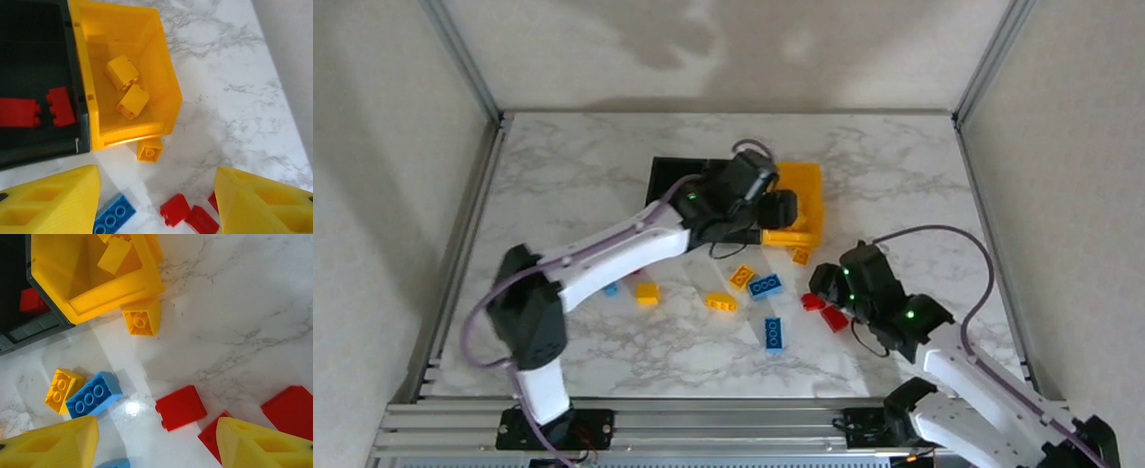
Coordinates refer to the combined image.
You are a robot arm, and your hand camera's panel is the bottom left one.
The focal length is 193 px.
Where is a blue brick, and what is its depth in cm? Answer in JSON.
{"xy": [92, 395], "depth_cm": 21.4}
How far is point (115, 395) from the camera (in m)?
0.204
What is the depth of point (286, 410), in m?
0.131
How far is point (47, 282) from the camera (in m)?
0.199
